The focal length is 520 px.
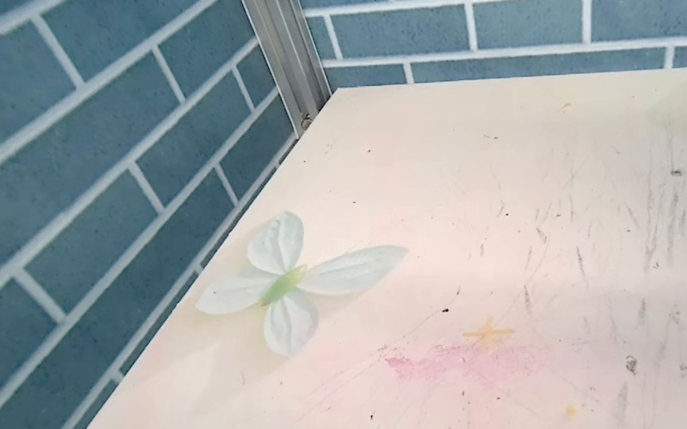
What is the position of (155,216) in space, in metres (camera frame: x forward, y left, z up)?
(0.396, 0.119, -0.005)

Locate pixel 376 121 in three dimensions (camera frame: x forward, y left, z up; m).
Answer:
(0.424, -0.029, 0.064)

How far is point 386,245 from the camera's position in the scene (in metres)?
0.31

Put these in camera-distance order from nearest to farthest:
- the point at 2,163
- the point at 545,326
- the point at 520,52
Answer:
the point at 545,326, the point at 2,163, the point at 520,52

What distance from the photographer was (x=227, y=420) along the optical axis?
0.817ft

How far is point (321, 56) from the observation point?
506 millimetres

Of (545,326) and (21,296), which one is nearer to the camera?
(545,326)

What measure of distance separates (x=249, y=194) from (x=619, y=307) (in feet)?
1.08

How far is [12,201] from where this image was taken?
324 millimetres

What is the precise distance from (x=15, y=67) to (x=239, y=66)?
0.17m

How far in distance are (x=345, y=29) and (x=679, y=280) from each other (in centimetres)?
34.9

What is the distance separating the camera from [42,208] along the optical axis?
33.7 centimetres

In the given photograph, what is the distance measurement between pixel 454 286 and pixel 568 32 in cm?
24.6

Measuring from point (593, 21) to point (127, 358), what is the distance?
1.295ft

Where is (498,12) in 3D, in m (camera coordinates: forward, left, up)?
(0.416, -0.123, 0.145)

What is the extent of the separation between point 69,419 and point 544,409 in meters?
0.28

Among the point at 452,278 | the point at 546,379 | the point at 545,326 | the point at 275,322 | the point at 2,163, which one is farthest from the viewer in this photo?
the point at 2,163

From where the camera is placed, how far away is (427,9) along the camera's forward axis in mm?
440

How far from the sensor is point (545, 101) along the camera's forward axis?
0.37 meters

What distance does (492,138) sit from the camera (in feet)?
1.17

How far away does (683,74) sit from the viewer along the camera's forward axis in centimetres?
34.1

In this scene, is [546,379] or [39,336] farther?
[39,336]

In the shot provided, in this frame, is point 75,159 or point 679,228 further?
point 75,159
